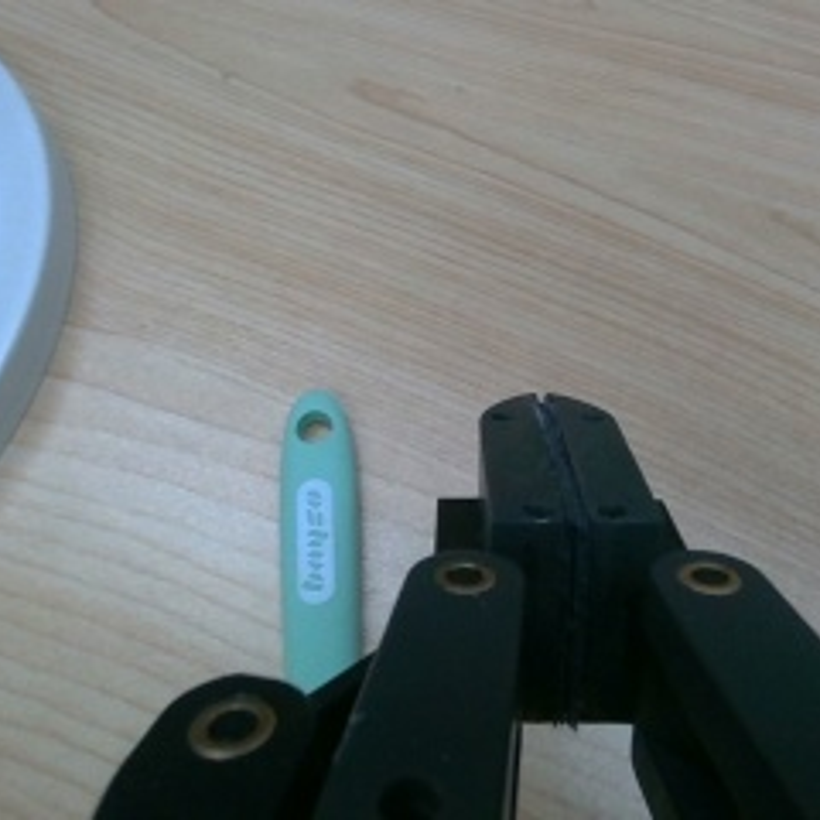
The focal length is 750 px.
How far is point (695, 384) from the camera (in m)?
0.17
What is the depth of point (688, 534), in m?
0.15
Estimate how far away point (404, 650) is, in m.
0.06
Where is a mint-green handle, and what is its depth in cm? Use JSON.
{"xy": [319, 466], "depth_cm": 15.2}
